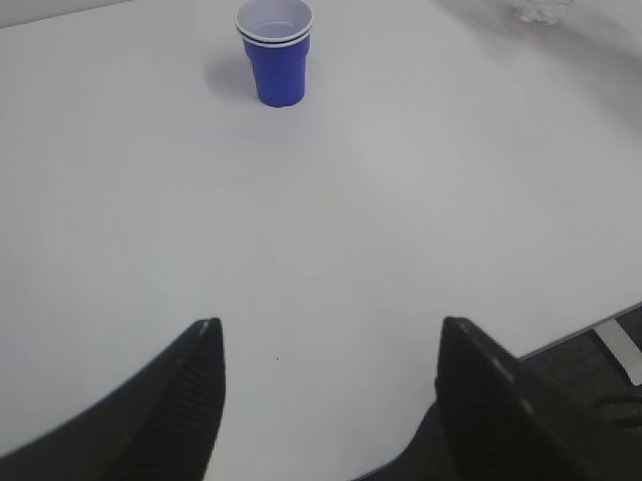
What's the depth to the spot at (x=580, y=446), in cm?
6.8

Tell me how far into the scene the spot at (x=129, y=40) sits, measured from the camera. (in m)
0.572

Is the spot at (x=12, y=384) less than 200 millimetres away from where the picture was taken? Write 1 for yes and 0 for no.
0

